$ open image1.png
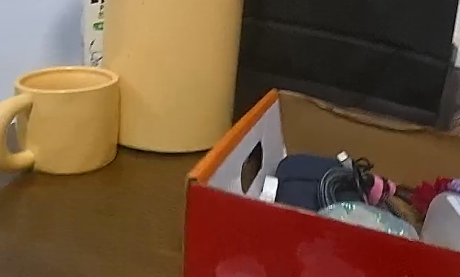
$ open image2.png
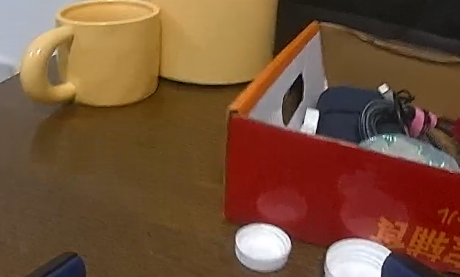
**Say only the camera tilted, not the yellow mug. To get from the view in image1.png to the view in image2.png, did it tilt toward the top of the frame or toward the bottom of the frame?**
toward the bottom of the frame

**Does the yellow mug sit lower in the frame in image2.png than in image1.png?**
no

